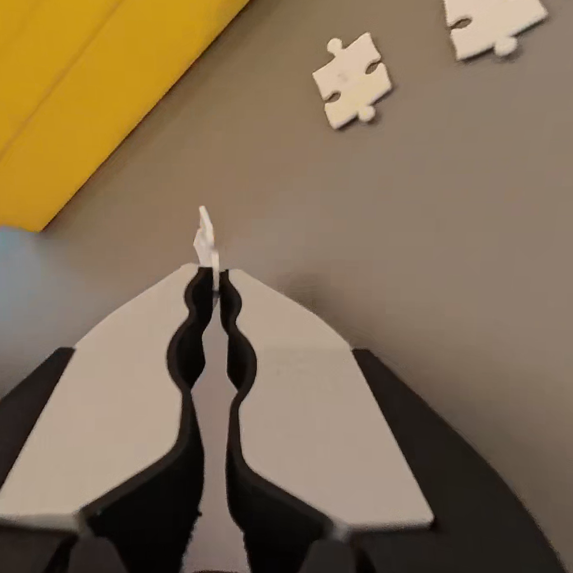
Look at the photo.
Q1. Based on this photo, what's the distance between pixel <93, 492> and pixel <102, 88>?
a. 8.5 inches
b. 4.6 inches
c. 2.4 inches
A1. a

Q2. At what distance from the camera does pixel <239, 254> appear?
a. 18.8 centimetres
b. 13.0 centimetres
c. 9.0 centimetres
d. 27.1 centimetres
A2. a

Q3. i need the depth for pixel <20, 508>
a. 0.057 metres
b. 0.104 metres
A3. a

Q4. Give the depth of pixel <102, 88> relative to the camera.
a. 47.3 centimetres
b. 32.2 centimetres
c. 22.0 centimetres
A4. c

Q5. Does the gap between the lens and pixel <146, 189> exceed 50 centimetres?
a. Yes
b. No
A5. b

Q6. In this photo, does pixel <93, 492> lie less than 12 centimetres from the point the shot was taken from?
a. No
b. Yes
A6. b

